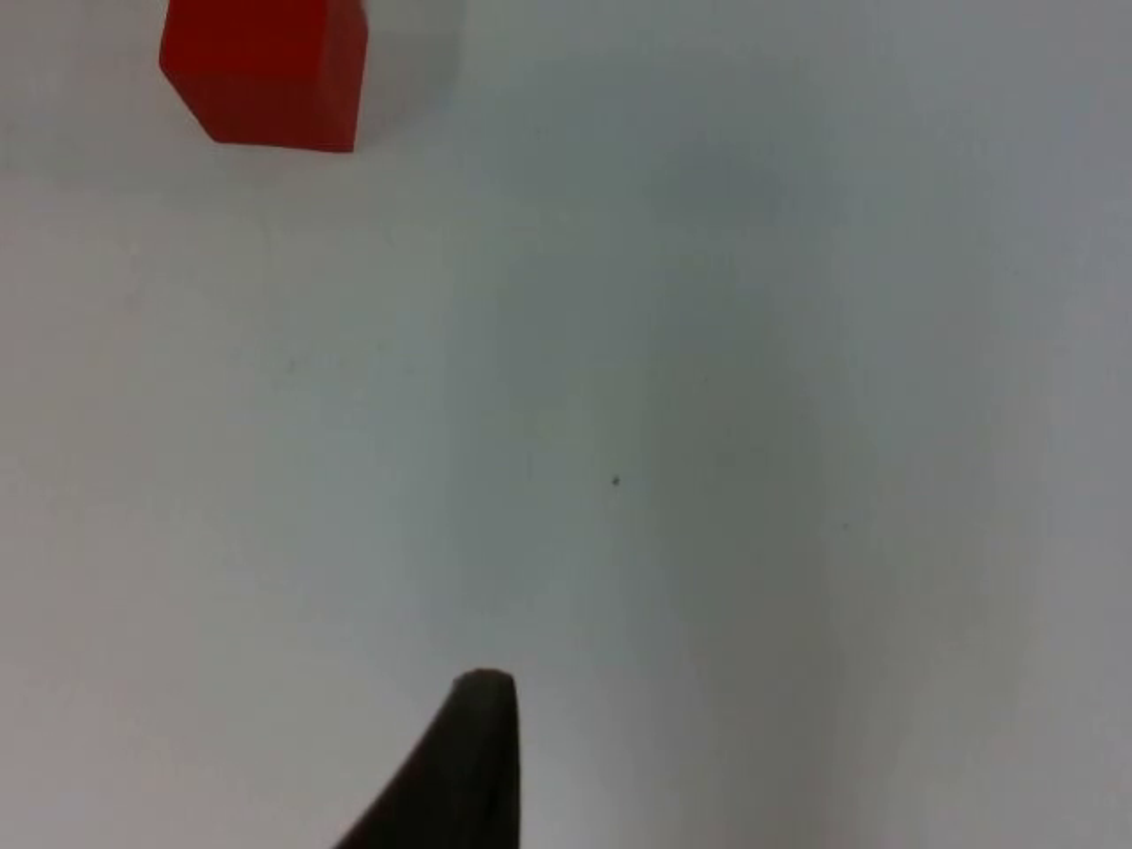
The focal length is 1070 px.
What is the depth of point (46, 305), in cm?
36.2
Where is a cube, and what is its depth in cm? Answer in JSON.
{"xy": [266, 68], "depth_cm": 32.0}
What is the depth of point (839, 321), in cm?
35.5
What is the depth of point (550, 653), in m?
0.336
